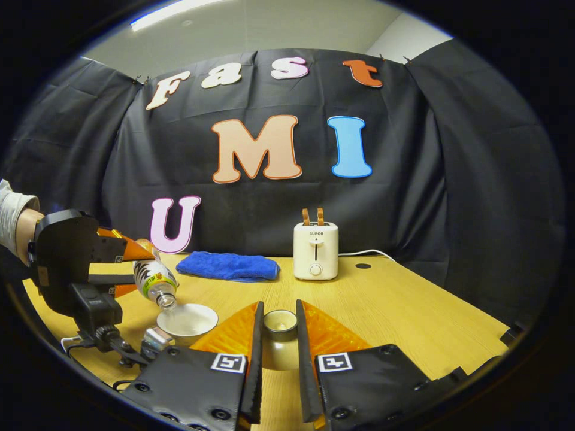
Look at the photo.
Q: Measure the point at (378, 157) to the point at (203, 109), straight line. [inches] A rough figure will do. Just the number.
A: 37
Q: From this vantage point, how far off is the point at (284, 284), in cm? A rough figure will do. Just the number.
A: 50
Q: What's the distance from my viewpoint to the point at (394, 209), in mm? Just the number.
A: 690
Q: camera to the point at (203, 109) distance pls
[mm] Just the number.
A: 836
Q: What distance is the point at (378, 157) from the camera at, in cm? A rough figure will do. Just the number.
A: 71
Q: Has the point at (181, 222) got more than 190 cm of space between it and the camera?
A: nope
